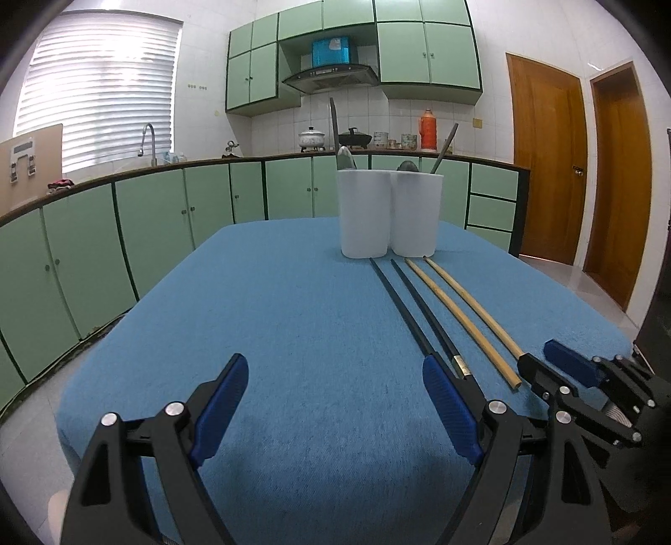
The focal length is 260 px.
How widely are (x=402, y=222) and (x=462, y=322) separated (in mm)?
183

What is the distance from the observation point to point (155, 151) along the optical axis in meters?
1.418

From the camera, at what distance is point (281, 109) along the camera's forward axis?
2159mm

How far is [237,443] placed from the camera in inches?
4.24

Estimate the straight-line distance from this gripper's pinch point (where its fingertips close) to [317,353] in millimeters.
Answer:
48

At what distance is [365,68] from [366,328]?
2.086 meters

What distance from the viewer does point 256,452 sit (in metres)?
0.104

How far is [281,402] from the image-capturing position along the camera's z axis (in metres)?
0.136

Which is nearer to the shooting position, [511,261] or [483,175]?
[511,261]

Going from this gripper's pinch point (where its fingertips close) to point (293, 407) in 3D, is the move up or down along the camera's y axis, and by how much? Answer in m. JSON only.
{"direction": "down", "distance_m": 0.034}

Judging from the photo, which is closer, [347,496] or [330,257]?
[347,496]

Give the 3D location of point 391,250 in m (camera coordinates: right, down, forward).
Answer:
(0.083, -0.053, 0.378)

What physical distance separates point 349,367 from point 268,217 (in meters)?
2.204

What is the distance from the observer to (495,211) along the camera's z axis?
4.912 ft

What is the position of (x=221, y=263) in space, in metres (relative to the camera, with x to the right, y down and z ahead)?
(-0.165, -0.033, 0.344)

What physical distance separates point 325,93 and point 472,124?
1.399m

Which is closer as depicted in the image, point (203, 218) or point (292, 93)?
point (203, 218)

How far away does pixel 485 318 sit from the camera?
20.1 centimetres

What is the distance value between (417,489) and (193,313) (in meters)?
0.230

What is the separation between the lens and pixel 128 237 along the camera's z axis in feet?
3.287

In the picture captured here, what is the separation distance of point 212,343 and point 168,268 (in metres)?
1.432

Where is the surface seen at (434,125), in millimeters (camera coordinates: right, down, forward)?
(699, -1132, 1463)

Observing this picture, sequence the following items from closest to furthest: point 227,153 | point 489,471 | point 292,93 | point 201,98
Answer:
1. point 489,471
2. point 201,98
3. point 292,93
4. point 227,153

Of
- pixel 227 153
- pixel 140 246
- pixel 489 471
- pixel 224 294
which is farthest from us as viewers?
pixel 227 153

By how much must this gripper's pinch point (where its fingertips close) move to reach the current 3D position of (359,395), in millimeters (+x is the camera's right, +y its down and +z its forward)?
(14, 29, 10)

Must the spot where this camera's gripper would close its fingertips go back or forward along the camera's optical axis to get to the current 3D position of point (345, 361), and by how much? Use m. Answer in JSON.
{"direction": "forward", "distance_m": 0.038}

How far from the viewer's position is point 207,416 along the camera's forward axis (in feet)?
0.225
